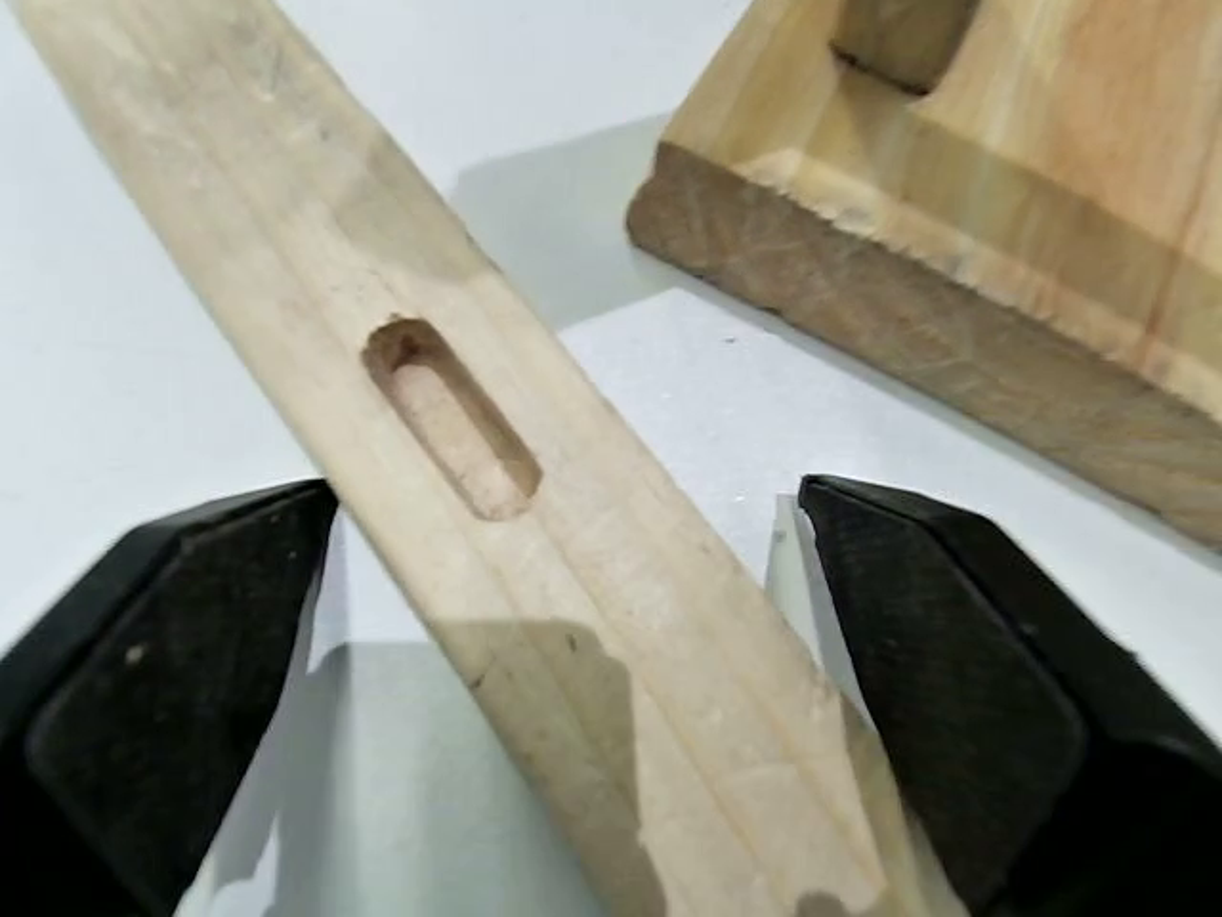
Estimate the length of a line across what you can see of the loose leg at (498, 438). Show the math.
Actual span ≈ 4.0 cm
Endpoints: (362, 531), (586, 379)
Apparent span = sqrt((586 - 362)^2 + (531 - 379)^2) = 271 px
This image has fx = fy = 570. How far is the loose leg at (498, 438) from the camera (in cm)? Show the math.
Depth = focal length * actual span / apparent span = 570 * 4.0 / 271 = 8.4 cm
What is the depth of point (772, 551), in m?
0.10
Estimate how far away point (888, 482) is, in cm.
10.8
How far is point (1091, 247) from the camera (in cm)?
9.1
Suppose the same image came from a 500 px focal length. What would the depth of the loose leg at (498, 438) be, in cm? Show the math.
Depth = focal length * actual span / apparent span = 500 * 4.0 / 271 = 7.4 cm
